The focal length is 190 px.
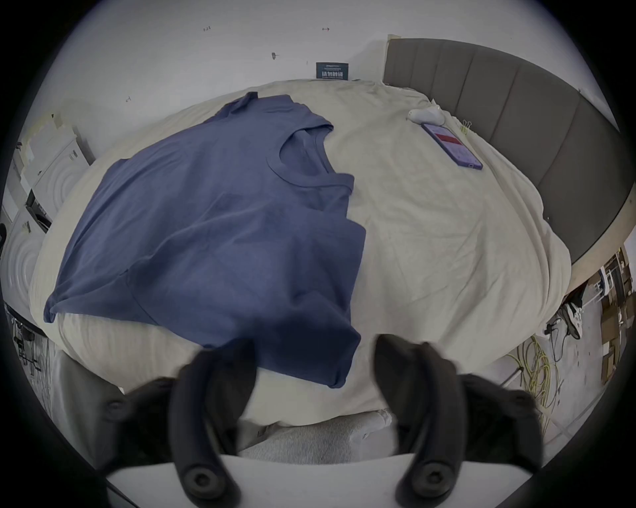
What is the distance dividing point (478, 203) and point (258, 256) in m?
0.296

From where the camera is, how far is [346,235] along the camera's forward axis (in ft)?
0.509

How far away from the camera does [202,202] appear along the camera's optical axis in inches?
7.81

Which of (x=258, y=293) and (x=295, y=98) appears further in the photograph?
(x=295, y=98)

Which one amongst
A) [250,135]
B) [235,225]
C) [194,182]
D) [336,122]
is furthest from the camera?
[336,122]

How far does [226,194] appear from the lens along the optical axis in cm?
19.6

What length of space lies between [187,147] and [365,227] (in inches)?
14.95

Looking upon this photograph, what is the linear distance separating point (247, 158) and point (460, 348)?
1.118 feet

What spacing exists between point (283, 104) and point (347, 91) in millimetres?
282

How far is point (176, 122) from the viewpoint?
453 millimetres

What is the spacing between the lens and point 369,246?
171 millimetres

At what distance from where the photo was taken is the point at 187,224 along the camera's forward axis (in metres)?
0.182

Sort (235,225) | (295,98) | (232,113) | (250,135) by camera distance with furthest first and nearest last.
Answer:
(295,98) → (232,113) → (250,135) → (235,225)

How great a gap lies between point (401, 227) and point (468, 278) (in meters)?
0.089

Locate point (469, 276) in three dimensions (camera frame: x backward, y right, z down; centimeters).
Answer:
(-15.1, 15.3, 2.2)

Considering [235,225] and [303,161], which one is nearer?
[235,225]

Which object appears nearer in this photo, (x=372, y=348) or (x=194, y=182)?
(x=372, y=348)

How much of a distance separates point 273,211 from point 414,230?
0.142 metres

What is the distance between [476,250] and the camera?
0.165m

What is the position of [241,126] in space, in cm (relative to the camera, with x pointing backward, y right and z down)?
(-30.2, -15.3, -25.7)

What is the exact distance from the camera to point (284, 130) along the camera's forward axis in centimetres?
27.8

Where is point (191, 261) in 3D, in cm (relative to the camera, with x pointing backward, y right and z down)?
(-18.5, -14.6, 0.8)

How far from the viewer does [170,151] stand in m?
0.283
